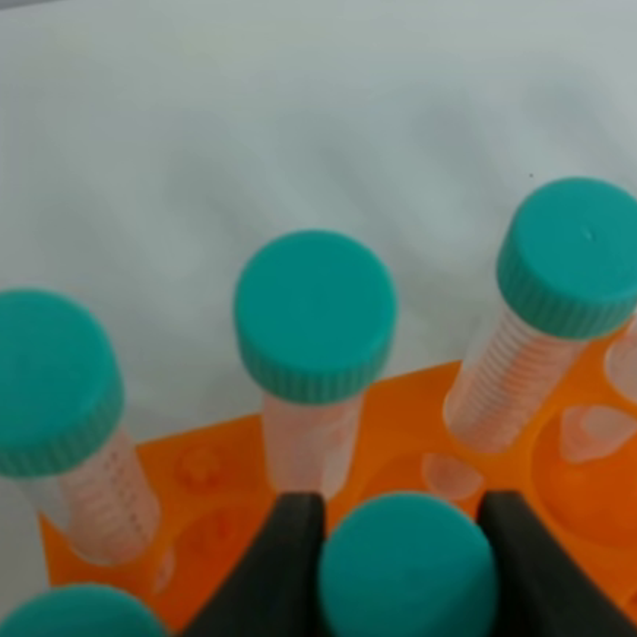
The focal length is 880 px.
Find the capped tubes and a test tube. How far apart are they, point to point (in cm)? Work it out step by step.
Capped tubes: at (311, 314), depth ~ 10.8 cm
Test tube: at (406, 585), depth ~ 9.5 cm
Gap in the image plane ~ 3.1 cm
Depth gap = 10.8 - 9.5 = 1.3 cm
Total distance = sqrt(gap in the image plane**2 + depth gap**2) = sqrt(3.1**2 + 1.3**2) = 3.4 cm
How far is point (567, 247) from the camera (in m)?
0.12
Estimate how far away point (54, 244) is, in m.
0.24
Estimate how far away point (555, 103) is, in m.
0.30
